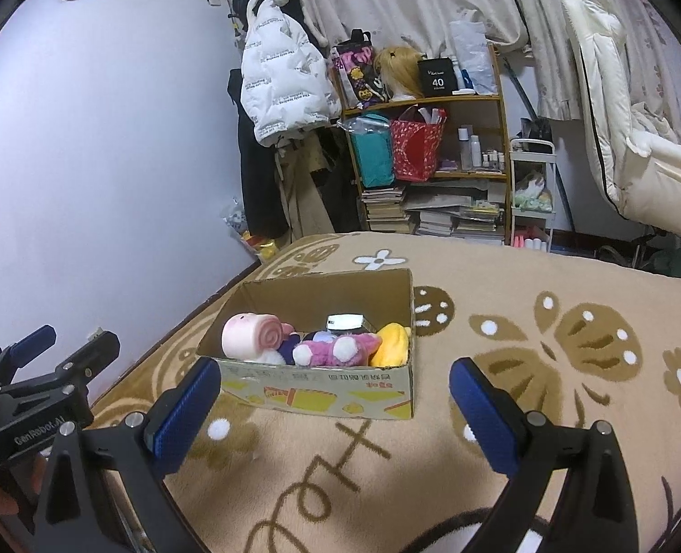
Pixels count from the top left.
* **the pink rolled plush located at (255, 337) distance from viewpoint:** 31 cm
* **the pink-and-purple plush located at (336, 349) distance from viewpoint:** 23 cm
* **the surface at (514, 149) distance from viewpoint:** 85 cm
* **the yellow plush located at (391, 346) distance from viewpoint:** 29 cm
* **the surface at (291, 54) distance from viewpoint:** 81 cm
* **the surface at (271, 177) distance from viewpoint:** 117 cm
